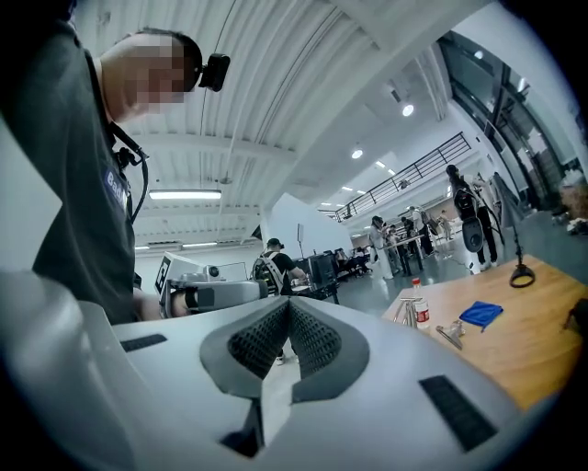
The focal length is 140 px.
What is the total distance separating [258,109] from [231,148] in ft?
1.787

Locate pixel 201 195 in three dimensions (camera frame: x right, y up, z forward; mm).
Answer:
(-1390, 554, 1849)

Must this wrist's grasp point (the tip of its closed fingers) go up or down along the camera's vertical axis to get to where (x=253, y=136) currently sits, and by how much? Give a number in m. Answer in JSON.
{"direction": "up", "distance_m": 1.282}

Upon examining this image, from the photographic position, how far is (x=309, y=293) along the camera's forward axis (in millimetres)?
1518

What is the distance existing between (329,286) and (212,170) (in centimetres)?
234.8

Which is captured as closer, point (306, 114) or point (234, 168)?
point (306, 114)

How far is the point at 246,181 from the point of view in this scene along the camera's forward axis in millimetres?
2377

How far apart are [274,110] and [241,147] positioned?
59.3 centimetres

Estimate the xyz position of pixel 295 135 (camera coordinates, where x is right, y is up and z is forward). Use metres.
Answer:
(0.027, 1.340, 1.708)

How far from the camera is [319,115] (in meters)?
1.433

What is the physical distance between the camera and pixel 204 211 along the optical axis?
2.690m

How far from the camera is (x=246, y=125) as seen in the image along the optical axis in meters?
1.367

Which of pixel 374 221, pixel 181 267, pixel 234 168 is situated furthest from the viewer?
pixel 374 221

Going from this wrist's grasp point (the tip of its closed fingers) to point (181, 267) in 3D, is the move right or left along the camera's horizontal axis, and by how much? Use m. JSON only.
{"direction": "left", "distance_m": 0.154}

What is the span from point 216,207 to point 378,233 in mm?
3801

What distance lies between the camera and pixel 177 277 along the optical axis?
15.6cm

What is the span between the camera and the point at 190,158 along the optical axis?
4.916ft

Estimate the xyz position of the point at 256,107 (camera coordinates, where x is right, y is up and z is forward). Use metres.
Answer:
(-0.397, 1.355, 1.181)

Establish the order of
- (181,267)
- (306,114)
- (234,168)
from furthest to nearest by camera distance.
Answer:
(234,168) > (306,114) > (181,267)

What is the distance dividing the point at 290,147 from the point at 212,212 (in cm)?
211.8

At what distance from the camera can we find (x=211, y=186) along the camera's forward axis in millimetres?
2155

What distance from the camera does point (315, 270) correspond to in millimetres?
3679

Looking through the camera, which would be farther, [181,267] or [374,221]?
[374,221]

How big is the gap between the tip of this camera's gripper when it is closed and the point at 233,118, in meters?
1.847

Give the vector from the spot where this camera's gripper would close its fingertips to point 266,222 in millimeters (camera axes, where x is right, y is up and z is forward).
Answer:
(-621, 287, 3133)

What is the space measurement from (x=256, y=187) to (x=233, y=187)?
44.8 centimetres
